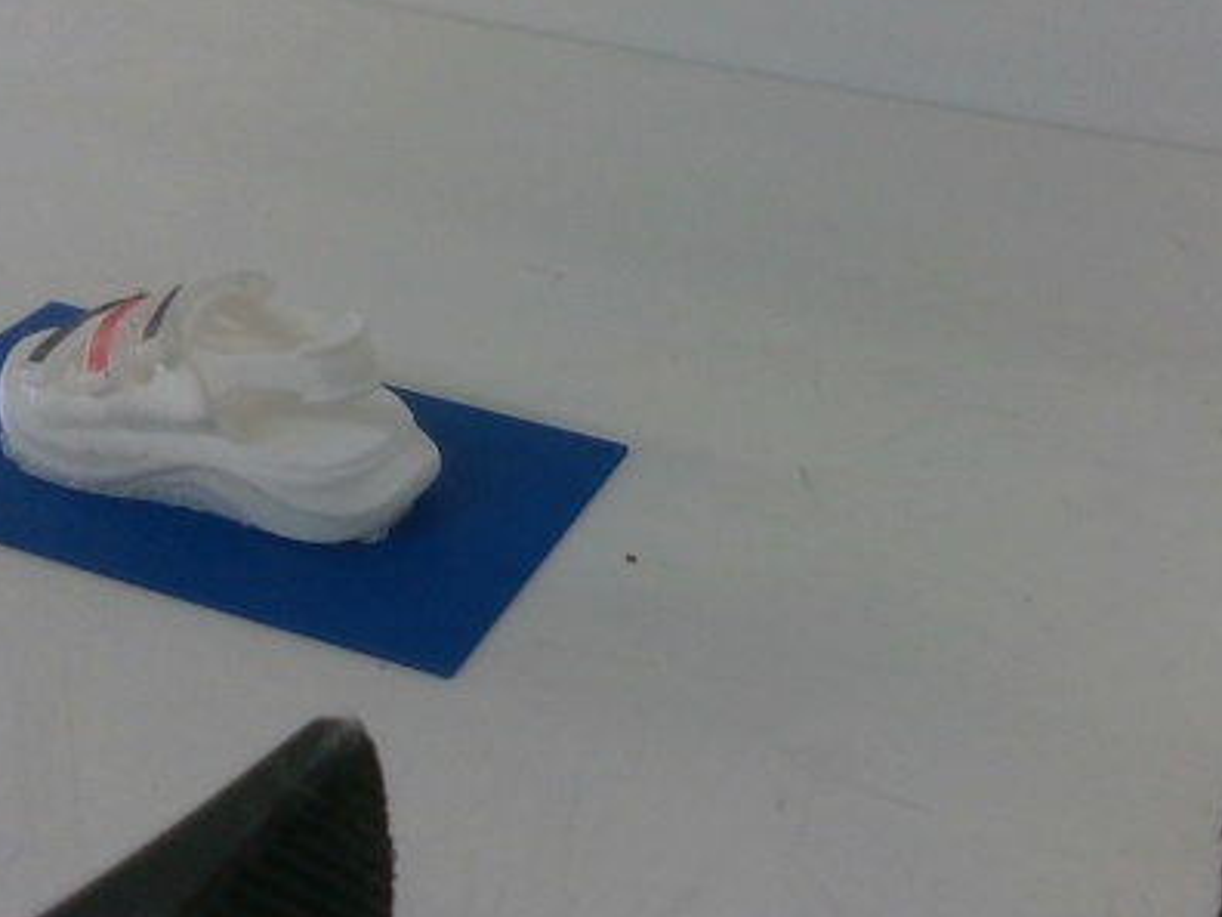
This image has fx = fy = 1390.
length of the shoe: 11.5 cm
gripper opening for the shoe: 6.0 cm
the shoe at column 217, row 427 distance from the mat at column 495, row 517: 7.1 cm
